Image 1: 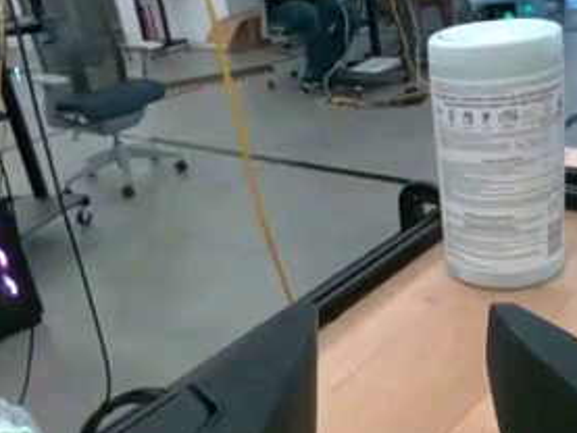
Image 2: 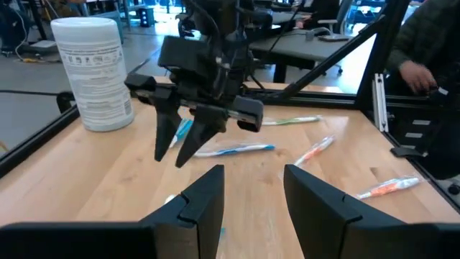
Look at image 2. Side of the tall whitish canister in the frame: left.
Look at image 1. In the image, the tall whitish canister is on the right.
